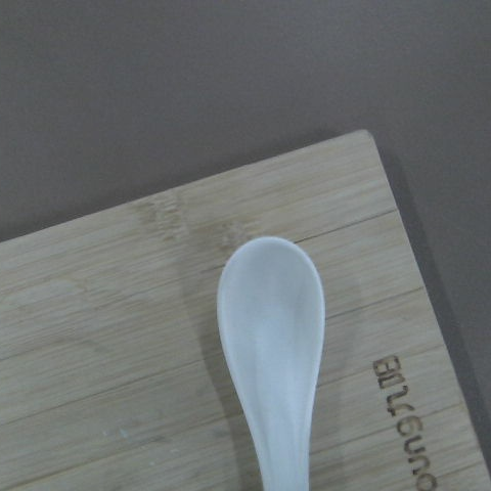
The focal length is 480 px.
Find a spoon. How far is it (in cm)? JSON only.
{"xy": [271, 302], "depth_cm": 16.5}
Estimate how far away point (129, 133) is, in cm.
19.6
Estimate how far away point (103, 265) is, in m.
0.177
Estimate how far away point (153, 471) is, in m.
0.172
